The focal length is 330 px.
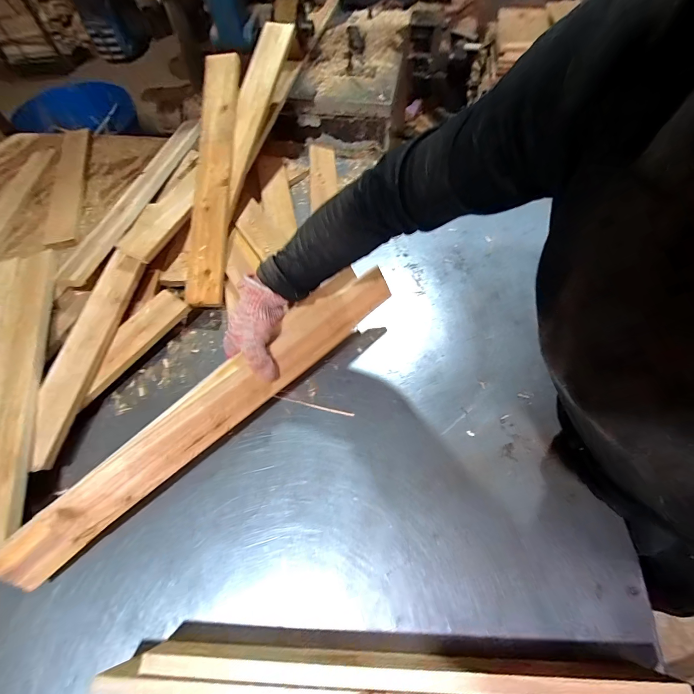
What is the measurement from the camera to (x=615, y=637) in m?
0.347

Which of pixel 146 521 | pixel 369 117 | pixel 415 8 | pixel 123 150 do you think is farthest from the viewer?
pixel 415 8

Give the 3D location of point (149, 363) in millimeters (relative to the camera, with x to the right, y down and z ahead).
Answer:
(-316, 27, 532)

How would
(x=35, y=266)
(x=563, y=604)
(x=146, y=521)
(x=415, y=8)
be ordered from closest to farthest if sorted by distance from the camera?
(x=563, y=604)
(x=146, y=521)
(x=35, y=266)
(x=415, y=8)

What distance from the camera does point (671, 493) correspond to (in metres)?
0.183

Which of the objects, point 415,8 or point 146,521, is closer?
point 146,521

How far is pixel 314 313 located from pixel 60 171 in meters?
0.833

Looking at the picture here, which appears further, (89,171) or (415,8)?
(415,8)

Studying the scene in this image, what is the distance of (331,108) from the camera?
0.767 meters

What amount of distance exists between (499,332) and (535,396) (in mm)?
116

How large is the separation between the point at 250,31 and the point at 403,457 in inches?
36.87

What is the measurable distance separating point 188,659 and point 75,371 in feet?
1.275

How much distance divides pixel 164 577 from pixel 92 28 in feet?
3.934

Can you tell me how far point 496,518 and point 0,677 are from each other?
1.839 feet

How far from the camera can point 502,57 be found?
4.324ft

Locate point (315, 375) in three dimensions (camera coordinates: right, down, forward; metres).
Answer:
(-0.049, 0.044, 0.512)

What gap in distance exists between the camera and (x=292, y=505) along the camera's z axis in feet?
1.389

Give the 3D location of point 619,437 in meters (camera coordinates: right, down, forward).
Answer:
(0.164, 0.055, 0.199)

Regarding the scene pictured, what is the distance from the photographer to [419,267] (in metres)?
0.619

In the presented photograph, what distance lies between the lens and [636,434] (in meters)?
0.191

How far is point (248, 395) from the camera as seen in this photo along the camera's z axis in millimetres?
429

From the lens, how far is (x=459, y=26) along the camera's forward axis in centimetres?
192.5
